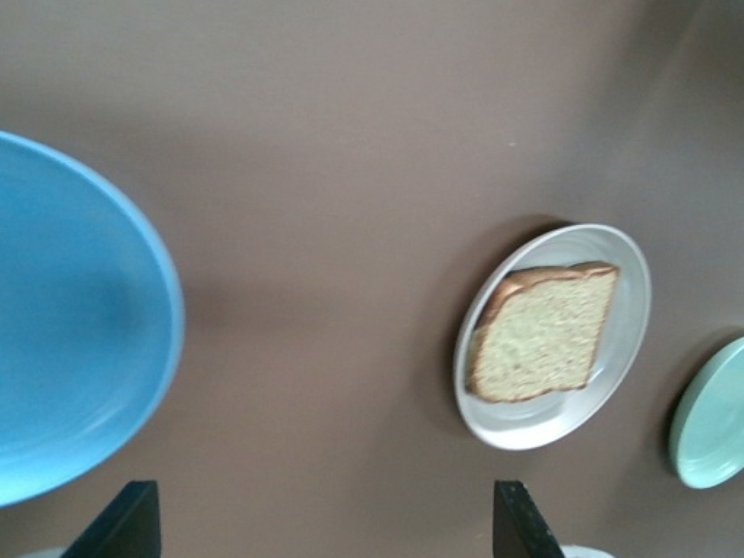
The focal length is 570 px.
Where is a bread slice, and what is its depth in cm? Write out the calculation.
Location: (537, 336)
Edge pixels: (518, 400), (556, 267)
Apparent size = √((556 − 518)² + (400 − 267)²) = 138 px
Physical size ≈ 11.3 cm
Depth = focal length × physical size ÷ apparent size = 570 × 11.3 ÷ 138 = 46.7 cm
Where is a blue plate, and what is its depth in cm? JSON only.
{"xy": [734, 402], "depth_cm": 64.6}
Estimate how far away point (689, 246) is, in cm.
52.9
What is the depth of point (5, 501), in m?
0.300
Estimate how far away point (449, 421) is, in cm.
46.8
